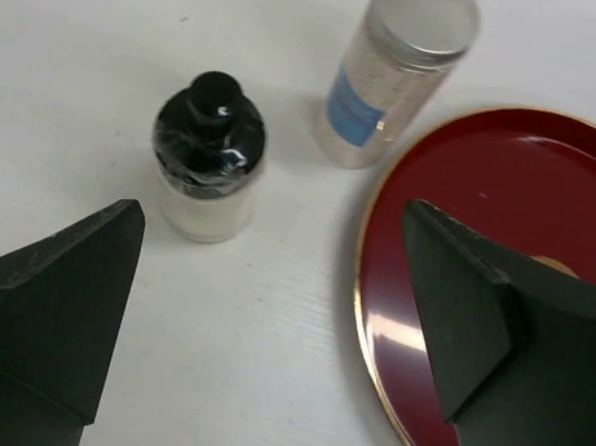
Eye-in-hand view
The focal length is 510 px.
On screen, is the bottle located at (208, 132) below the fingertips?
No.
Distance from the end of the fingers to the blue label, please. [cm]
18.3 cm.
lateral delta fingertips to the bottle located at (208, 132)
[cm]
Left: 3.1 cm.
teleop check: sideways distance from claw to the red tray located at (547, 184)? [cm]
Right: 21.4 cm.
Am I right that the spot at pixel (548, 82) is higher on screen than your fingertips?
Yes.
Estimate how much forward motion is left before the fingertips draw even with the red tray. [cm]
15.6 cm.
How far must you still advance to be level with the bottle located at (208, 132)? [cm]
7.3 cm.
